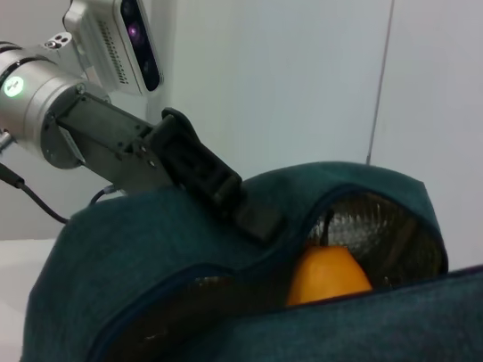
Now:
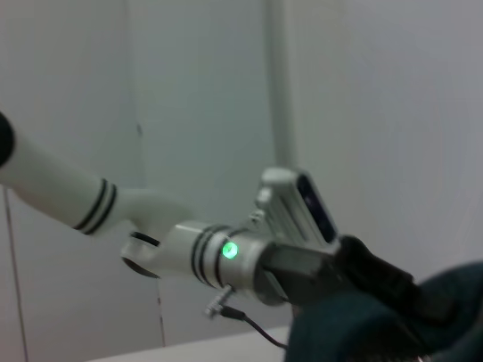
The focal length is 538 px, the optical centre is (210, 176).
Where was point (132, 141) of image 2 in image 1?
out of view
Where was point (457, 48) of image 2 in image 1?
out of view
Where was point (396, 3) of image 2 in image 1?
out of view
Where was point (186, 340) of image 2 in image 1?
[15, 228]
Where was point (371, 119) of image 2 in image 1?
[248, 16]
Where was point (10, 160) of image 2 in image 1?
out of view
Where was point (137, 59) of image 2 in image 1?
out of view
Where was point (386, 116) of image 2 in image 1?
[264, 15]
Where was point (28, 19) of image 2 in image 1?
out of view
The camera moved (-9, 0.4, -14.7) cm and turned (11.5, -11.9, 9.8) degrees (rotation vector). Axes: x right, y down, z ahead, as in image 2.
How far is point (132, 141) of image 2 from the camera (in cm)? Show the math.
Same point in image 1: out of view, so can't triangulate
Estimated depth ≈ 150.4 cm
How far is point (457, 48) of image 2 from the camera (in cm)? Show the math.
Same point in image 1: out of view, so can't triangulate
Estimated depth ≈ 75.2 cm
